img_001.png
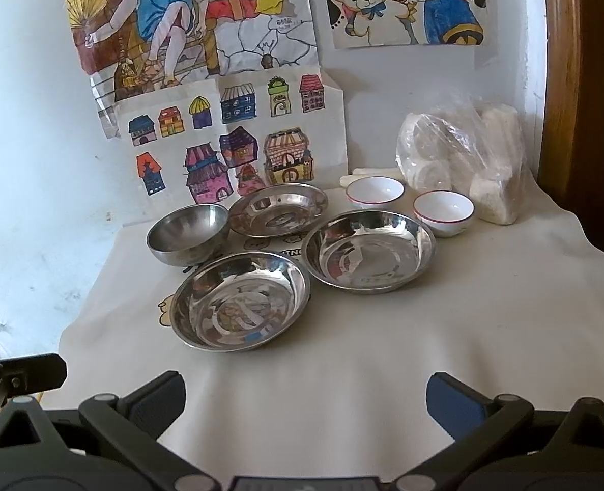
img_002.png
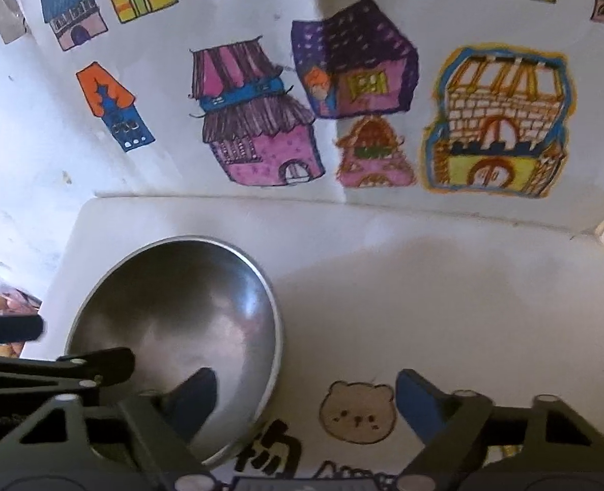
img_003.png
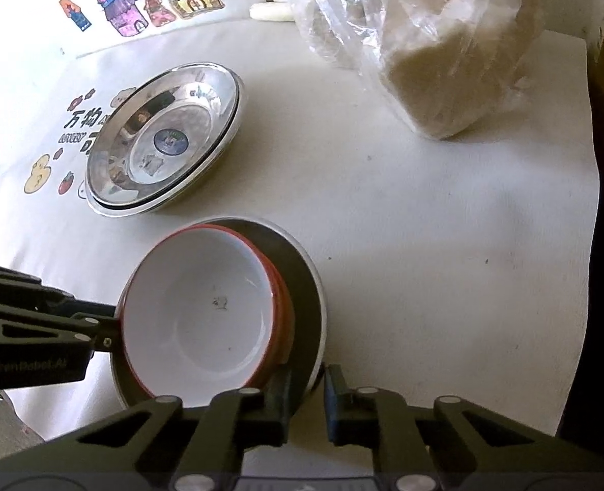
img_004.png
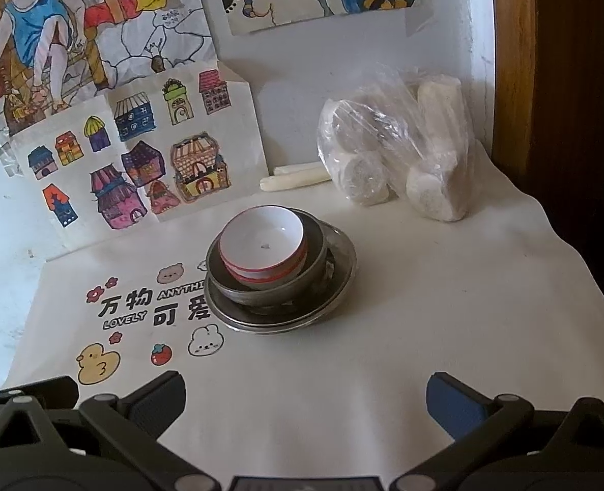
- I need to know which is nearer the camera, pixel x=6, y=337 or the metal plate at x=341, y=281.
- The metal plate at x=341, y=281.
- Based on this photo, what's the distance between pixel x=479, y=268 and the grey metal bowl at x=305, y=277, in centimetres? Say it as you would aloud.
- Twenty centimetres.
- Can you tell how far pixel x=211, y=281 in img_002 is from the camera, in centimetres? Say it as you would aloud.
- Nineteen centimetres.
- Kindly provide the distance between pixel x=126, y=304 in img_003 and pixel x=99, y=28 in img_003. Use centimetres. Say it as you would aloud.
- Fifty-seven centimetres.
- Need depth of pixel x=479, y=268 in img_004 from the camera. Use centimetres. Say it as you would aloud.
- Thirty-nine centimetres.
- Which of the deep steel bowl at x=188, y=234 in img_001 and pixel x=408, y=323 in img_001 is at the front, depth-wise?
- Pixel x=408, y=323 in img_001.
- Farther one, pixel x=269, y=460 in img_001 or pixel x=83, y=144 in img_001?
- Pixel x=83, y=144 in img_001.
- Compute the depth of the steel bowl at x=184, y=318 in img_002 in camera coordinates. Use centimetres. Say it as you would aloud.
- Nineteen centimetres.
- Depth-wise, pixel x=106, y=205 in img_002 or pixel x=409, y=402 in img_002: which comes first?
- Pixel x=409, y=402 in img_002.
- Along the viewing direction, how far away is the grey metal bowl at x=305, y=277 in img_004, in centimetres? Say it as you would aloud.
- Thirty-six centimetres.
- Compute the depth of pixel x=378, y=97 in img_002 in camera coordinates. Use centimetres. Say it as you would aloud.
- Nineteen centimetres.
